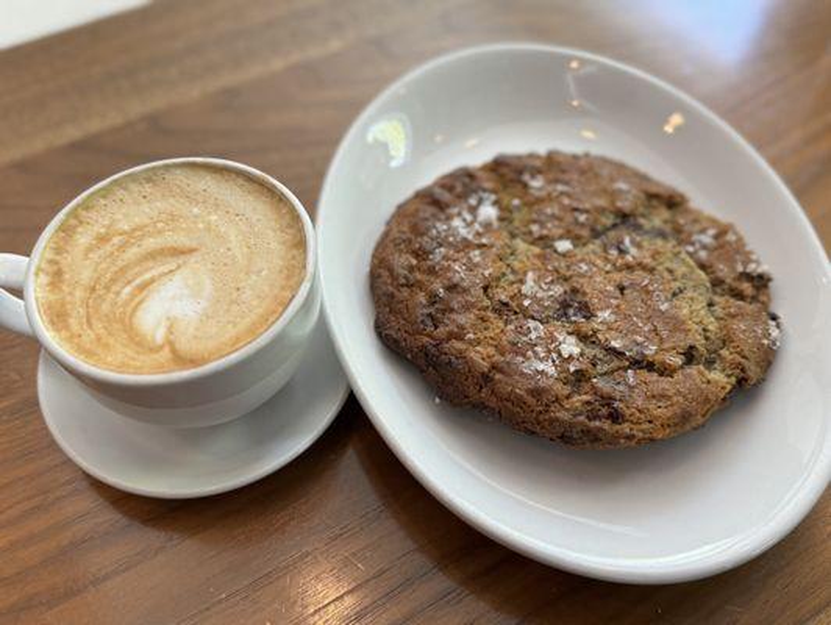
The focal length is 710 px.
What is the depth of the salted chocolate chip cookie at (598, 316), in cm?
26.0
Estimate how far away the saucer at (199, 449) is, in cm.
24.0
